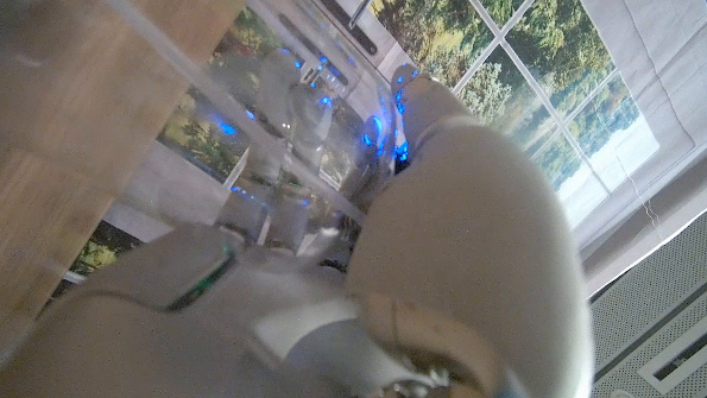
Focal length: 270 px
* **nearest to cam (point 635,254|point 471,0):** Point 471,0.
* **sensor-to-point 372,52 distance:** 38.9cm.
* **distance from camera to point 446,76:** 41.5cm.
